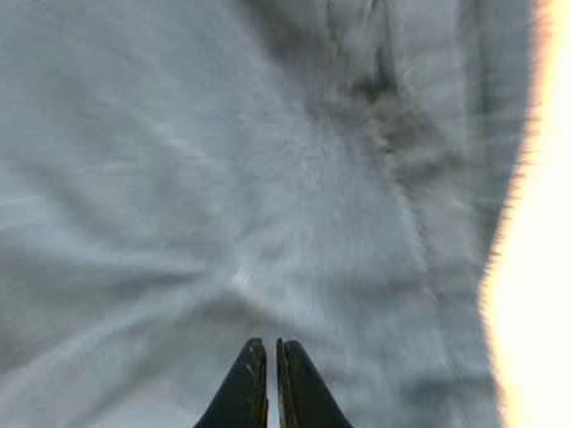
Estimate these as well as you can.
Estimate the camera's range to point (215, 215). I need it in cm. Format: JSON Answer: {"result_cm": 11.3}
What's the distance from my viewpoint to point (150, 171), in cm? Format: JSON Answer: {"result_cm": 11.4}
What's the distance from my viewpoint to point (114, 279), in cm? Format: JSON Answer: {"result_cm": 11.7}
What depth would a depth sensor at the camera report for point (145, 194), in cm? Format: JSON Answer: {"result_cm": 11.4}
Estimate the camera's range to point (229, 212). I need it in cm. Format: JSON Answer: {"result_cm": 11.3}
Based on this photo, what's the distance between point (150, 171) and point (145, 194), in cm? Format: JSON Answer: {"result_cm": 0.7}
